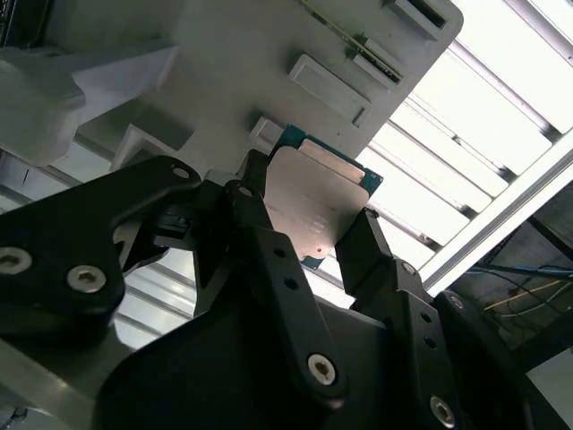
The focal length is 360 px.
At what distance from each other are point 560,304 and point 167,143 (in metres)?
1.68

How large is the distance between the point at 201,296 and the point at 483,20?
0.24m

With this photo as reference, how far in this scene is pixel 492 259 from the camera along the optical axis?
1.25 m

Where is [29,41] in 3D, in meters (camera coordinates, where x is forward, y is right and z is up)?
(0.218, -0.159, 0.107)

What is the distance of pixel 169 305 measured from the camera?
343 millimetres

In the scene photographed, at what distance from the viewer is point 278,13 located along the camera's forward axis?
0.706 feet

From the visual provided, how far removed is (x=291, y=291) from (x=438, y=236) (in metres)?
0.26

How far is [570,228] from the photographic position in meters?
1.21

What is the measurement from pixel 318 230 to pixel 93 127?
0.645ft

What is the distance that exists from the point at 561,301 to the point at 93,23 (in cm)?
172.8

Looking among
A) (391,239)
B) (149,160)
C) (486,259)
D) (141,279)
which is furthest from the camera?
(486,259)

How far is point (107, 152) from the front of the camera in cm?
26.9

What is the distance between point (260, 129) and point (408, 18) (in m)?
0.11

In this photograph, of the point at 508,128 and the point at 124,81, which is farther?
the point at 508,128

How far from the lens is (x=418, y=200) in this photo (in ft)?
0.93

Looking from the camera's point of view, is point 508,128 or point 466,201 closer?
point 508,128

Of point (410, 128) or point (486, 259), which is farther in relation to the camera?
point (486, 259)

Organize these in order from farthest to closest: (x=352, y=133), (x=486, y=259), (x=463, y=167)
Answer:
1. (x=486, y=259)
2. (x=463, y=167)
3. (x=352, y=133)

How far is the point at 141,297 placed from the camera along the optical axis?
1.114 feet

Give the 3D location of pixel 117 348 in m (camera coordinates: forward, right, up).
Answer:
(0.062, -0.030, -0.024)

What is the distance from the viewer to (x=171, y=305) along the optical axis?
1.128 ft

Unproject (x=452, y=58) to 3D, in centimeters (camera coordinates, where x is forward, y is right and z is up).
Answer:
(23.2, 11.1, 10.2)

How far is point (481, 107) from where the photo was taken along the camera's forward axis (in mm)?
247
